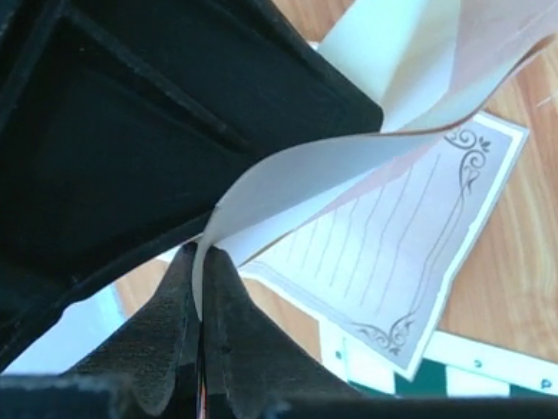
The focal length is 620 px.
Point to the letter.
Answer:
[393,251]

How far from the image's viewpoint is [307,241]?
431mm

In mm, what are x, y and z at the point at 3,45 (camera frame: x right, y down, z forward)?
(-36, -21, 76)

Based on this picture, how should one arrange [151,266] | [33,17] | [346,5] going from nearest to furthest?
1. [33,17]
2. [346,5]
3. [151,266]

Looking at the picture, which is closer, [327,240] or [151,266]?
[327,240]

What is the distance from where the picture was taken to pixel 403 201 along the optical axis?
37.5 cm

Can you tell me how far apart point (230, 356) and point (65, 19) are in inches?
2.00

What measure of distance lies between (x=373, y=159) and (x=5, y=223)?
0.079m

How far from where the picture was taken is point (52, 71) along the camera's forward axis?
3.51 inches

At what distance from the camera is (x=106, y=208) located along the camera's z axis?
0.331ft

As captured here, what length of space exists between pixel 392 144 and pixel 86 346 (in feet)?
1.840

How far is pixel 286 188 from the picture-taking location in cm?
12.8

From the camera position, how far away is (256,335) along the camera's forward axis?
0.304 ft

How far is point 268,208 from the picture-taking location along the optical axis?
0.427 feet

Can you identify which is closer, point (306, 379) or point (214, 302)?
point (306, 379)

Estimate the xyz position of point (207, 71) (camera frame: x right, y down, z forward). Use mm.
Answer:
(-13, -24, 108)

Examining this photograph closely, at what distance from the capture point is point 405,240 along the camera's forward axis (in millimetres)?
383

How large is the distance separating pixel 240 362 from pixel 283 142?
0.052 m
